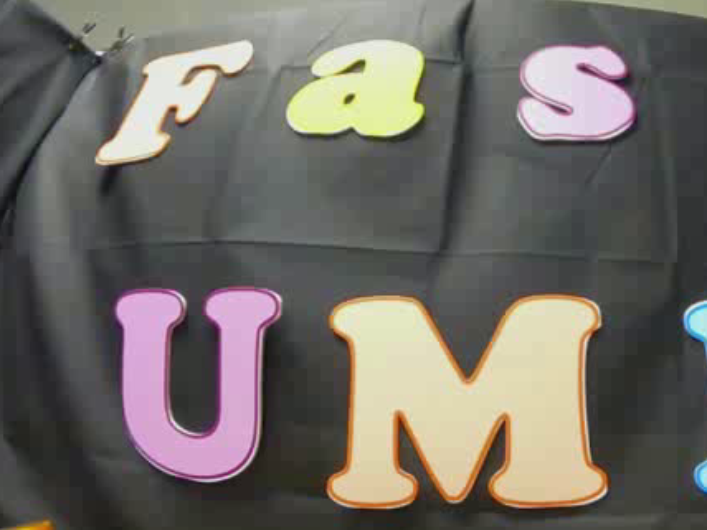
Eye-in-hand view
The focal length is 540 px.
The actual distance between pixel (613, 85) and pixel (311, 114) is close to fifty-three centimetres.
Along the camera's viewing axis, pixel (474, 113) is eighty-five centimetres out.
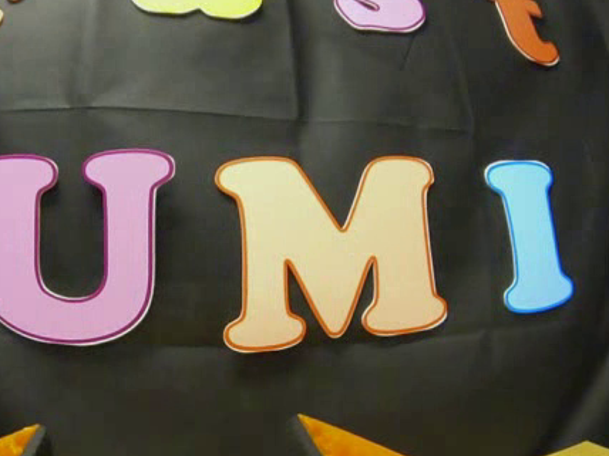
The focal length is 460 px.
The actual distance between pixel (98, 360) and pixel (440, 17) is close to ninety-three centimetres.
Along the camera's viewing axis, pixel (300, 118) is seventy centimetres out.
